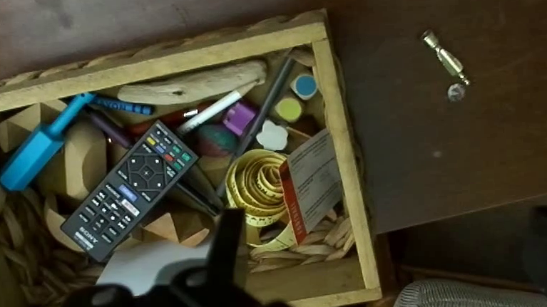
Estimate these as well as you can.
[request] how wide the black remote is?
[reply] 0.047m
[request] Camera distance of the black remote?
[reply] 0.438m
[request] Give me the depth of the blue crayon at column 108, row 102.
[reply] 0.450m
